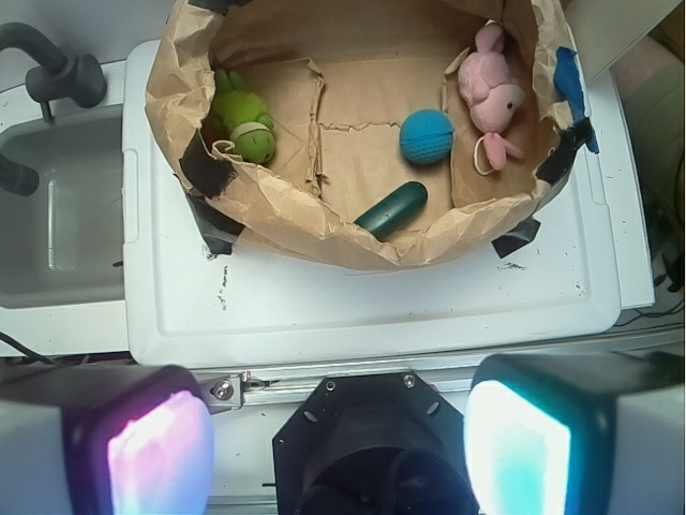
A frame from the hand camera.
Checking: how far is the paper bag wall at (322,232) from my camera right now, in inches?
6.5in
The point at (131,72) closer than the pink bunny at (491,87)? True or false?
false
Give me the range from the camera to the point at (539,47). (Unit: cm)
18.2cm
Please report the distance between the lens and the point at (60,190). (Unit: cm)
35.3cm
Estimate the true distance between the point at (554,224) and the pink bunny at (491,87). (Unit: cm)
12.2cm
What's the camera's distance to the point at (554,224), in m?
0.283m
